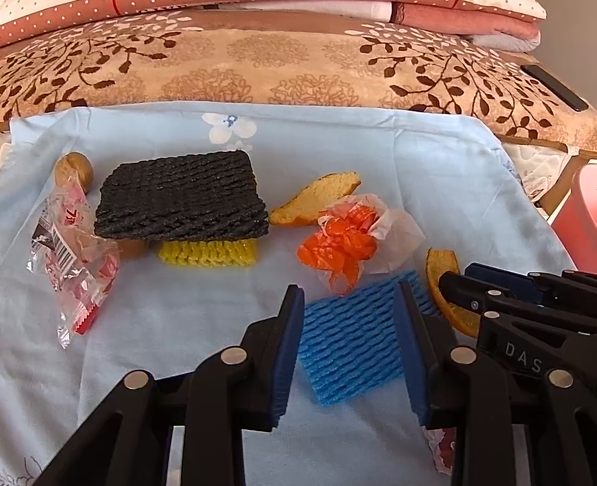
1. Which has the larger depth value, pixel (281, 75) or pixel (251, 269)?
Pixel (281, 75).
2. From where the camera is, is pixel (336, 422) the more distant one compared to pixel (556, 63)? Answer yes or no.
No.
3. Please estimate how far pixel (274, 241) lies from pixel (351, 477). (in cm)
~14.6 cm.
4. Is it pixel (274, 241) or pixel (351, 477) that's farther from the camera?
Pixel (274, 241).
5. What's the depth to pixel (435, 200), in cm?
~25.1 cm.
